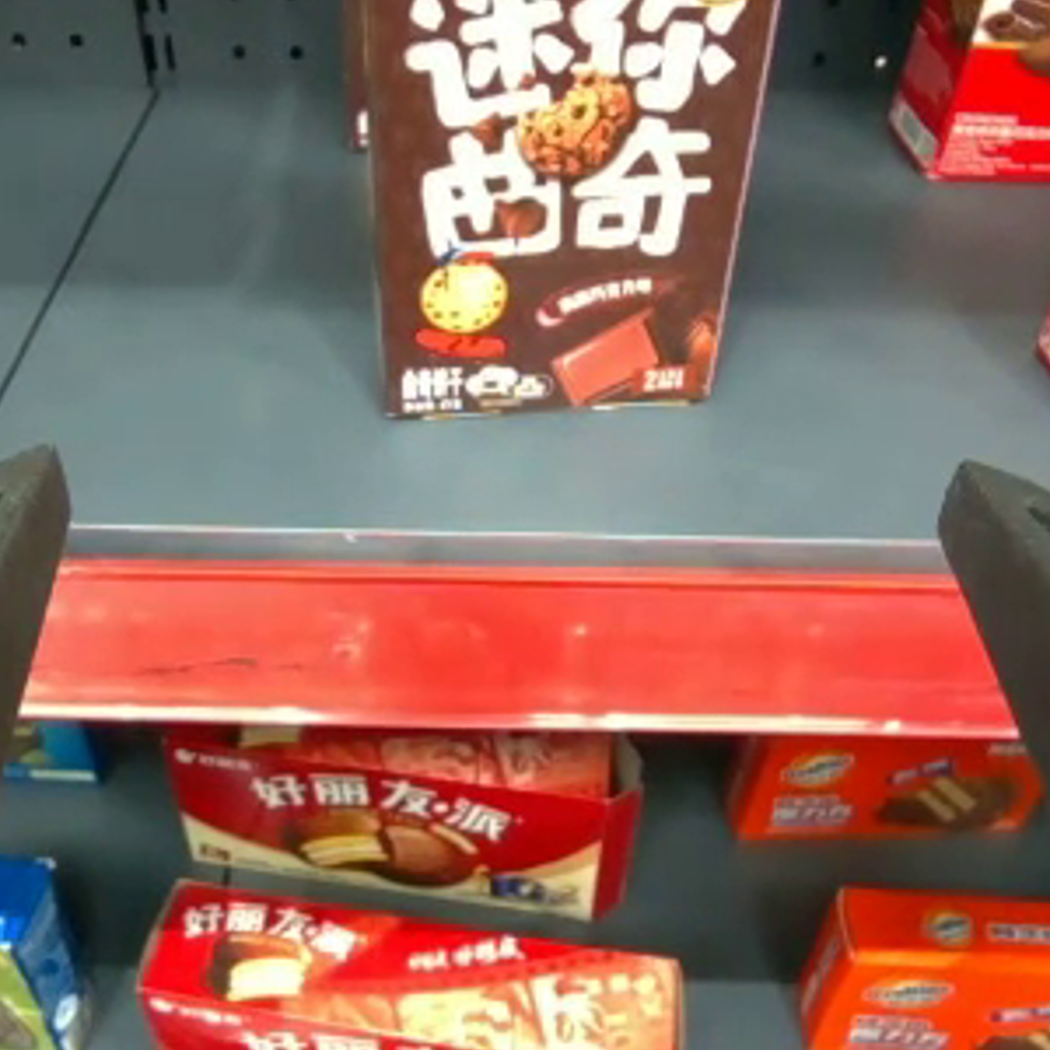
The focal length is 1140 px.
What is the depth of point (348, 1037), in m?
0.489
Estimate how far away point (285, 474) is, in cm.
29.1
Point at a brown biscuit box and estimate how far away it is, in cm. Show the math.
Location: (572, 15)
Endpoints: (372, 155), (750, 155)
Size in the image = 750 - 372 = 378 px
Real size ≈ 8.8 cm
Distance = focal length · real size / size in the image = 1140 · 8.8 / 378 = 26.5 cm
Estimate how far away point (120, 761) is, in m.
0.695
